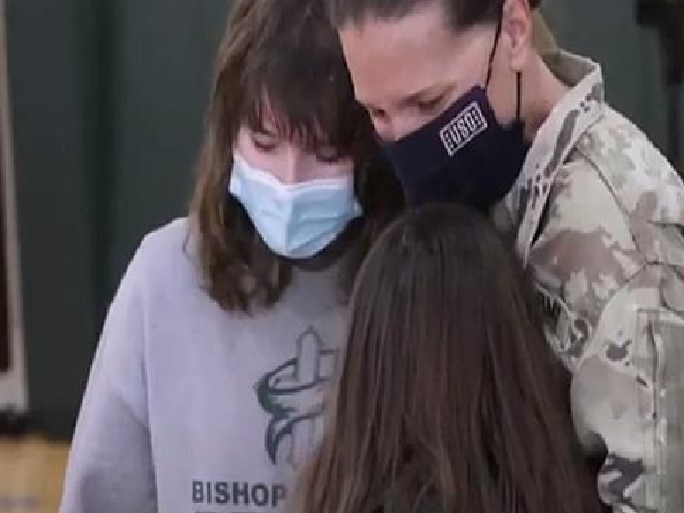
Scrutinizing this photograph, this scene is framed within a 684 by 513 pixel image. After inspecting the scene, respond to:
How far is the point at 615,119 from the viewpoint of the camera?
1.79 metres

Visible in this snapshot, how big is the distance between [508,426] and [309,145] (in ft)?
1.59

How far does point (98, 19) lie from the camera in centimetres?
931

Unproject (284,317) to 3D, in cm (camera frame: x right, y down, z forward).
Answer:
(-6, 6, 214)

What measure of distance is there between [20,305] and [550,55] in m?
7.79

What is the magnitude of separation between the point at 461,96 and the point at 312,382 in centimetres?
47

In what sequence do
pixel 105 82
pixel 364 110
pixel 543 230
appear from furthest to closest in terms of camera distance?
pixel 105 82
pixel 364 110
pixel 543 230

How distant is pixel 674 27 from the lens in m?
7.52

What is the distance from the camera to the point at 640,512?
1.60 metres

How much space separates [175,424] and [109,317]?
177mm

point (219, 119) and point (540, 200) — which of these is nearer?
point (540, 200)

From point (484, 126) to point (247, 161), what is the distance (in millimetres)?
387

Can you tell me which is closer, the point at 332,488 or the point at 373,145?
the point at 332,488

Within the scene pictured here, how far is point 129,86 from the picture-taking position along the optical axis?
9251 mm

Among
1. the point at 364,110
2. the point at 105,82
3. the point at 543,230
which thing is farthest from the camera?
the point at 105,82

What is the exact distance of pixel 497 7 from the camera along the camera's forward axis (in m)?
1.74

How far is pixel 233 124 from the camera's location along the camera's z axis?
211 cm

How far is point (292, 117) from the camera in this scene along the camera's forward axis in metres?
2.05

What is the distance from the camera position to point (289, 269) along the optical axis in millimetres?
2146

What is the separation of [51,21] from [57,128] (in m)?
0.46

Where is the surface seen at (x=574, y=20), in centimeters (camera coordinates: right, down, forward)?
(88, -90, 811)

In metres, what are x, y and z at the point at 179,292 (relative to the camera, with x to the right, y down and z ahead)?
(-0.17, 0.04, 2.17)
